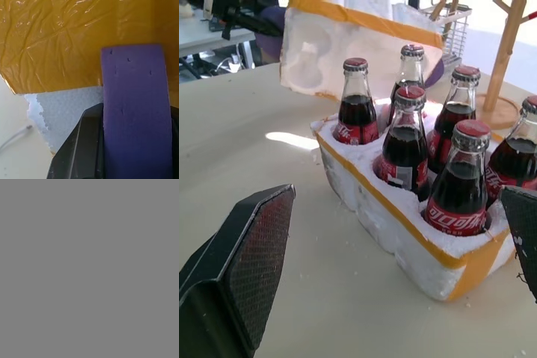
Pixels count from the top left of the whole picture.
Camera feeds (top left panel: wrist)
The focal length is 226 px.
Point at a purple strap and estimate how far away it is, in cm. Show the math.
Location: (133, 86)
Edges: (104, 137), (171, 136)
Size in the image = √((171 − 104)² + (137 − 136)²) = 67 px
Actual size ≈ 2.1 cm
Depth = focal length × actual size / size in the image = 226 × 2.1 / 67 = 7.1 cm
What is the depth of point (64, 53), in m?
0.086
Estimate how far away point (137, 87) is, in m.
0.073
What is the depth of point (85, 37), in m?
0.082
